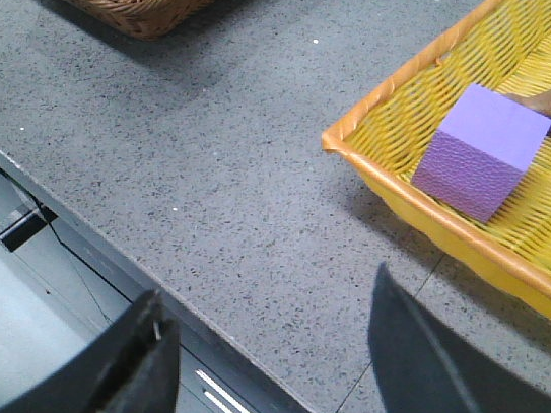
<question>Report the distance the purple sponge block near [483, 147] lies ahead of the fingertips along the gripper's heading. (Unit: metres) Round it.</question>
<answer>about 0.21 metres</answer>
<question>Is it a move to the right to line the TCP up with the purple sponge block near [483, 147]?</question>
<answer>yes</answer>
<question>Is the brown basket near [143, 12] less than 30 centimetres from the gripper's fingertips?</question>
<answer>no</answer>
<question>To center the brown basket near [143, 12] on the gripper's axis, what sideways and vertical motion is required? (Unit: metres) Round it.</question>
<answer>left: 0.11 metres and up: 0.06 metres</answer>
